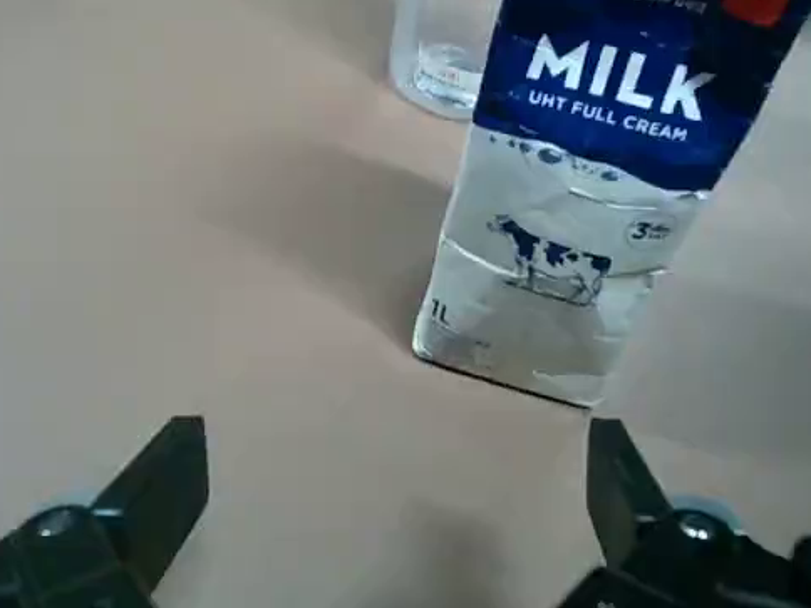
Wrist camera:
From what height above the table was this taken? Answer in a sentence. The camera is at 0.208 metres.
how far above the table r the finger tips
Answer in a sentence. The drop is 0.066 metres.
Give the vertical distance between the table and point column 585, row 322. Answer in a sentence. Its height is 0.048 metres.
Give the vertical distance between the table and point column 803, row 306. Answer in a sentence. It's 0.000 metres up.
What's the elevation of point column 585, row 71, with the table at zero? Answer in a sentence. Its height is 0.132 metres.
